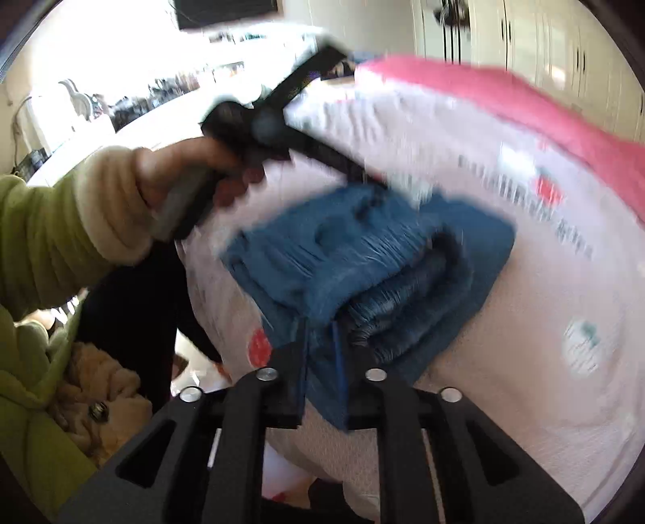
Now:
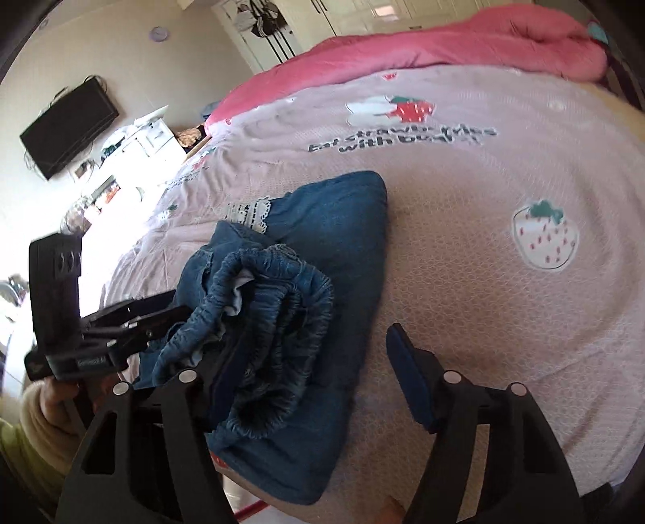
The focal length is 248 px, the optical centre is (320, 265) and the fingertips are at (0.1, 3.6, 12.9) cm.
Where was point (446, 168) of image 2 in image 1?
[551, 253]
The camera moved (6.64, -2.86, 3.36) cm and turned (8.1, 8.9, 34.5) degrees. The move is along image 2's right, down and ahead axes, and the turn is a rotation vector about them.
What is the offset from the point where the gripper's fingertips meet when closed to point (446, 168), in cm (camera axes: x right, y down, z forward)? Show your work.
In image 1: (551, 253)
Lens distortion: too large to triangulate
Estimated depth ≈ 19.5 cm
Right of the camera ≈ 11.7 cm
Down from the camera ≈ -9.0 cm
From the fingertips = (right, down, depth) - fingertips = (11.7, -9.0, 19.5) - (0.1, 3.6, 12.9) = (11.6, -12.6, 6.6) cm
Between the fingers? no
